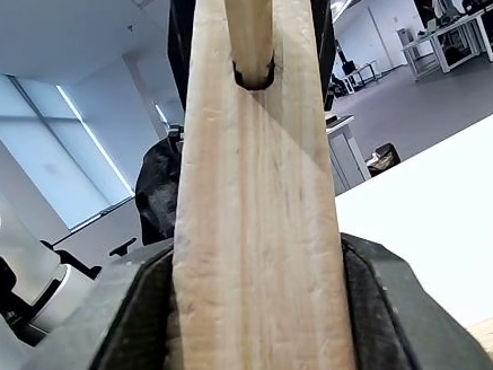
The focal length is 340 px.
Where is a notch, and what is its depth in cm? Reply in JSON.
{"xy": [246, 75], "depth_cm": 9.4}
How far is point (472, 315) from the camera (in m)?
0.30
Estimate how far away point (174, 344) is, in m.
0.08
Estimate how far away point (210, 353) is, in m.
0.07
